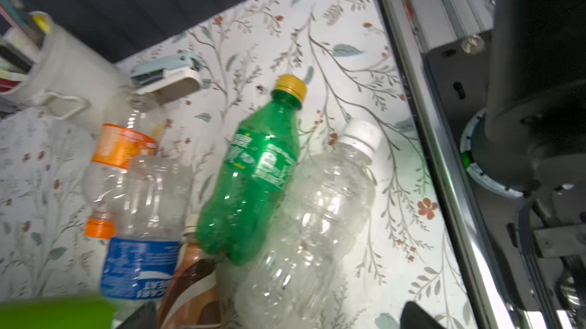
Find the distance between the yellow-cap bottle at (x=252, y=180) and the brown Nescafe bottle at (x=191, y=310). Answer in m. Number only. 0.109
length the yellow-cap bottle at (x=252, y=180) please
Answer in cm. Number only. 15.5
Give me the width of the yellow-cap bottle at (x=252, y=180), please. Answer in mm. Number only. 54
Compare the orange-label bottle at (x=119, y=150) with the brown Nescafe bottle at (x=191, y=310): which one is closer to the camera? brown Nescafe bottle
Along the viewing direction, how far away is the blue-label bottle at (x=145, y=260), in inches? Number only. 8.6
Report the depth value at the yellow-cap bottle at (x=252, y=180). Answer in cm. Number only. 19.6
